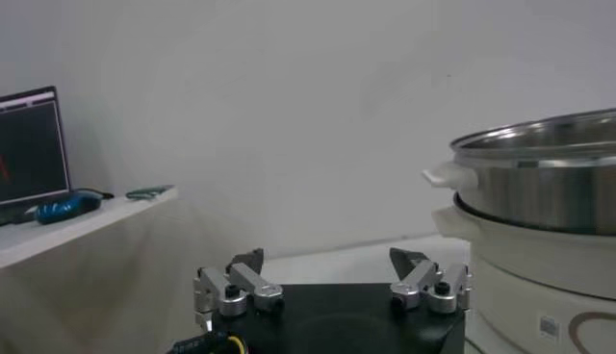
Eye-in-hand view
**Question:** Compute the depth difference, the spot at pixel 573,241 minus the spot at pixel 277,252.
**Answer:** -0.473 m.

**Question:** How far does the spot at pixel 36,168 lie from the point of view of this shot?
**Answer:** 0.669 m.

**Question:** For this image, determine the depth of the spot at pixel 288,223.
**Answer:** 0.720 m.

